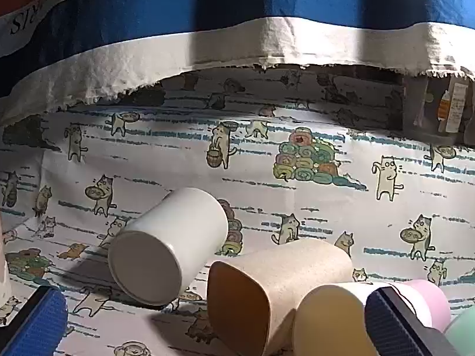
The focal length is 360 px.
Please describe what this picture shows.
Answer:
Several pale-coloured cups lie on their sides on a white surface printed with cartoon cats, with a blue and white cloth hanging across the top.
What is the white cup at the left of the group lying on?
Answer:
A cat-patterned sheet
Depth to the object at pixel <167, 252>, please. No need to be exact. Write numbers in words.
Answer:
Twenty-eight centimetres.
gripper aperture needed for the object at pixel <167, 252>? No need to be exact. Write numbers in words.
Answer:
Seven centimetres.
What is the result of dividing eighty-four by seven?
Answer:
Twelve
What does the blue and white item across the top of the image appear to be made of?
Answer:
It appears to be made of woven fabric with a frayed edge.
